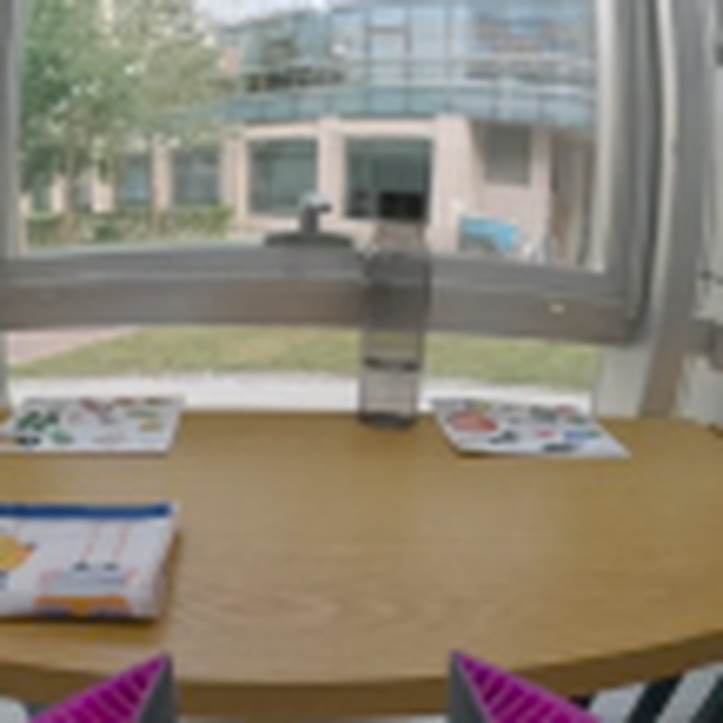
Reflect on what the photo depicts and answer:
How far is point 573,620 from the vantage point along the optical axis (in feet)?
1.119

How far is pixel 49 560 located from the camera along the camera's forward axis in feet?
1.119

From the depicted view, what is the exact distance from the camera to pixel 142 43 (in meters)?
0.631

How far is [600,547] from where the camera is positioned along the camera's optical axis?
42.6cm

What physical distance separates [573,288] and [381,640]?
580mm

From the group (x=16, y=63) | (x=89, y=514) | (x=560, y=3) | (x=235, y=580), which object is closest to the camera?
(x=235, y=580)

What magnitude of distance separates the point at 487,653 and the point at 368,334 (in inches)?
14.66

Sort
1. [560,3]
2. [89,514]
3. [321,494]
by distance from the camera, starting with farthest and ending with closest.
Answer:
[560,3] > [321,494] > [89,514]

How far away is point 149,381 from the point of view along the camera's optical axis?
788 millimetres

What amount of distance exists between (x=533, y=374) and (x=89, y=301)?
0.618 m

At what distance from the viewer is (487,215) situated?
0.749 m

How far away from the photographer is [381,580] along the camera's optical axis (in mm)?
377

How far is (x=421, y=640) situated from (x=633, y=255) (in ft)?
2.020

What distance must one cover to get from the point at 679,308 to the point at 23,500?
78.8 centimetres

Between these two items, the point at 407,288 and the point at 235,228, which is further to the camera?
the point at 235,228

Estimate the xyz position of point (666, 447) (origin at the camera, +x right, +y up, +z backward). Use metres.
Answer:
(0.374, -0.092, -0.631)

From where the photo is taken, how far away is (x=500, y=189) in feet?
2.431

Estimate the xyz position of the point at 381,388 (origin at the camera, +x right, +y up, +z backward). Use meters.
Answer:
(0.022, -0.027, -0.620)

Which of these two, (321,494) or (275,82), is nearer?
(321,494)

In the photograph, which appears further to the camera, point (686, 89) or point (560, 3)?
point (560, 3)

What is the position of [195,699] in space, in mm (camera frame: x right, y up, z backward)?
(-90, -188, -276)

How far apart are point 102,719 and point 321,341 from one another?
27.69 inches

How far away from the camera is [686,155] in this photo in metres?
0.630
